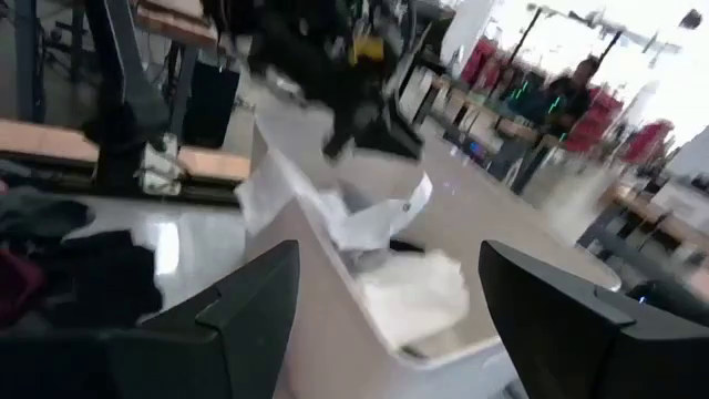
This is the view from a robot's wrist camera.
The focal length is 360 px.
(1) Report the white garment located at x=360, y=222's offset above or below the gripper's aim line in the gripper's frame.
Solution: down 10.5 centimetres
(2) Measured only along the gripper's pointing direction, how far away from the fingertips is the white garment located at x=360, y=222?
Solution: 25.8 centimetres
